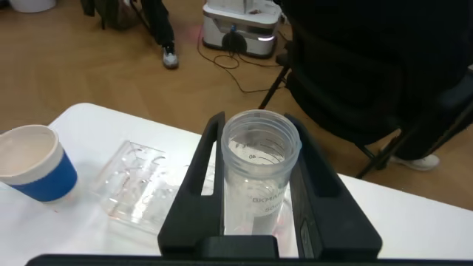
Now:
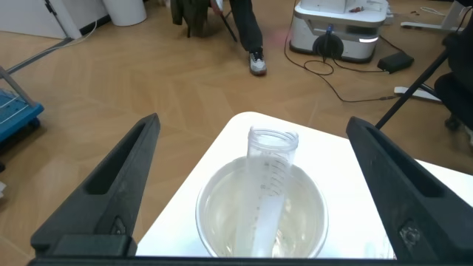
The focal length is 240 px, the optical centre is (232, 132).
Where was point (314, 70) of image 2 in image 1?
[222, 64]
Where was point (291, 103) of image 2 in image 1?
[199, 94]
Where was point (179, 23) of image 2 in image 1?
[92, 14]
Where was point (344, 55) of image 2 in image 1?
[248, 51]
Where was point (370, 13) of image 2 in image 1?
[266, 16]
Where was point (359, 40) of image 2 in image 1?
[258, 38]
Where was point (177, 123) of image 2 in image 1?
hidden
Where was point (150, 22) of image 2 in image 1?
[61, 10]
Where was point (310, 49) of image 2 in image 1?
[220, 45]
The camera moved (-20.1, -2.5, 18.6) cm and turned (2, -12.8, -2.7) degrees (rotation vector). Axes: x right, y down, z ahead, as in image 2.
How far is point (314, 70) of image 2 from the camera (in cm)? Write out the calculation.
Match in image 1: (222, 64)
Lens distortion: small
With the camera's turn undone = (222, 64) rotated by (-2, 12.8, 2.7) degrees = (279, 73)
Parallax in x = 279 - 314 = -35 px
Pixels from centre = 279 - 232 = 47 px
Depth = (focal length × move right - pixels from centre × move ahead) / parallax = (240 × (-20.1) - 47 × 18.6) / (-35) = (-4824 - 874.2) / (-35) = -5698.2 / (-35) = 162.8 cm
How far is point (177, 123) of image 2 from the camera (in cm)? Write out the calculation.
Match in image 1: hidden, so can't triangulate
Depth ≈ 135.8 cm
